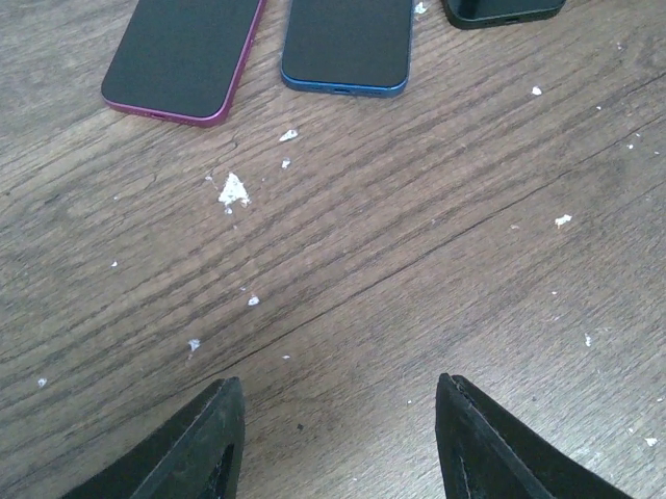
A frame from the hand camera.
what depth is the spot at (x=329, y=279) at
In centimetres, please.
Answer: 19.6 cm
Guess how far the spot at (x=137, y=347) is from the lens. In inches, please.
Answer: 7.3 in
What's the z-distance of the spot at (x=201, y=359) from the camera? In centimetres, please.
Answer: 18.4 cm
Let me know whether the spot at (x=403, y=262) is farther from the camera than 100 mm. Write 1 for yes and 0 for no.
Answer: 1
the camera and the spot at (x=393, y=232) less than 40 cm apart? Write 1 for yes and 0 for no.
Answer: 1
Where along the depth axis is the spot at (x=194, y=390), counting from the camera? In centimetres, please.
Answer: 18.0 cm
